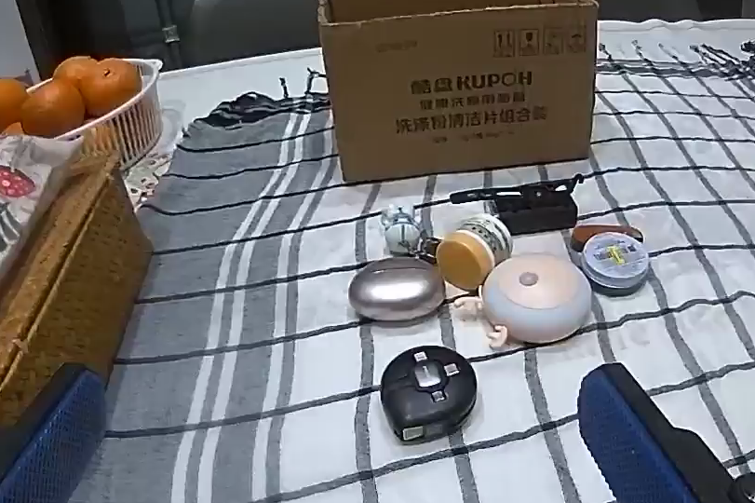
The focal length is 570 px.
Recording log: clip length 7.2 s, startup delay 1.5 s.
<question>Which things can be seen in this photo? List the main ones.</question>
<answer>A cardboard box, orange fruit in a white basket, a woven container, a round black gadget, a shiny silvery oval object, a pink and pale blue round object, a jar with an orange lid, a small round tin-like item, a black object and a checked cloth are in view.</answer>
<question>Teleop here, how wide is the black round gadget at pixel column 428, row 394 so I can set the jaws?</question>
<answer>Around 5.4 cm.</answer>
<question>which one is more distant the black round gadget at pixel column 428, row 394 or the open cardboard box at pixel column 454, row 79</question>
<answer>The open cardboard box.</answer>
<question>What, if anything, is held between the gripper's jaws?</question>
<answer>Nothing, the jaws are empty.</answer>
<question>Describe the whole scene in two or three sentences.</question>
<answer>A group of small objects, many of them rounded, sits on a striped and checked cloth in front of a cardboard box. A basket of orange fruit and a woven brown container are on the left. Two blue-padded gripper jaws reach in from the bottom corners.</answer>
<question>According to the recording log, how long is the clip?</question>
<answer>7.2 s</answer>
